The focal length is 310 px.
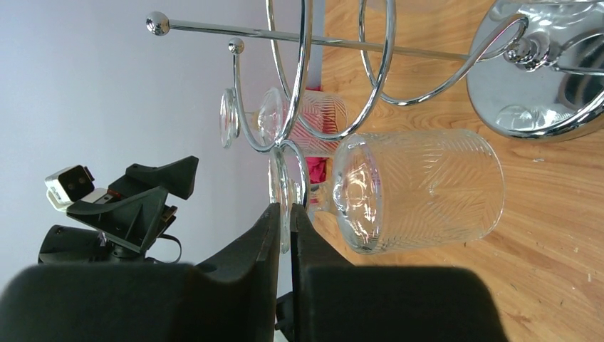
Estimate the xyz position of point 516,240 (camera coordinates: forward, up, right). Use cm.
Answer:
(28.5, -6.7, 20.4)

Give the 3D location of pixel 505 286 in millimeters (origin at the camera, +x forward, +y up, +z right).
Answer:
(297, -115, 202)

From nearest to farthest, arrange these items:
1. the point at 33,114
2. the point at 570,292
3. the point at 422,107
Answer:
the point at 570,292 → the point at 422,107 → the point at 33,114

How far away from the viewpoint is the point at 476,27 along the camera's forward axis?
0.323 metres

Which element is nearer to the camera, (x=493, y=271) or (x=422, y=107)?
(x=493, y=271)

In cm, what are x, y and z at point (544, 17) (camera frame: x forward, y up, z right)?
(23.7, 11.9, 19.2)

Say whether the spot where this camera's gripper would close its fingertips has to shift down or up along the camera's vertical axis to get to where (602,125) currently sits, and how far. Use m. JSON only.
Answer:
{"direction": "up", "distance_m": 0.051}

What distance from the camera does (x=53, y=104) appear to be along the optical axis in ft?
2.250

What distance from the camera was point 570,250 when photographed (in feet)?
0.792

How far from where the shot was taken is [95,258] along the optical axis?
40.6cm

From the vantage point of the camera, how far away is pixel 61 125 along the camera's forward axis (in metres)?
0.700

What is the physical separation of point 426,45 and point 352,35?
0.769 ft

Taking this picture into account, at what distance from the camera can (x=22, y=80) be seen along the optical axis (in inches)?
26.01

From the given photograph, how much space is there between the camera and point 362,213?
0.160 m

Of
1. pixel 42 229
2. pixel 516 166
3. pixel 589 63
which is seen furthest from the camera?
pixel 42 229

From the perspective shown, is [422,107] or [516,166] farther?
[422,107]

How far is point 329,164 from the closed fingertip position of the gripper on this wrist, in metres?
0.607

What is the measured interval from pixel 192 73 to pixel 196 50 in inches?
2.16

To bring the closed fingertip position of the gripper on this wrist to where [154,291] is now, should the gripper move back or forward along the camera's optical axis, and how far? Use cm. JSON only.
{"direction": "back", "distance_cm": 11.7}

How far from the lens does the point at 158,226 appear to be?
1.251 feet

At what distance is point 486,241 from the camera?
1.042 ft

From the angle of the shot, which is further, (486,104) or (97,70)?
(97,70)

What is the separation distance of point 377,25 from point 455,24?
184 millimetres

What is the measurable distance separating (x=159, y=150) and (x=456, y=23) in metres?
0.690

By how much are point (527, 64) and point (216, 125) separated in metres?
0.678

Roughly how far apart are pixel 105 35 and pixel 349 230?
769mm

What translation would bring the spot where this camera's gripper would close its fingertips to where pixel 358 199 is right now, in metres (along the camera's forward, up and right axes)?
(0.013, 0.004, 0.037)
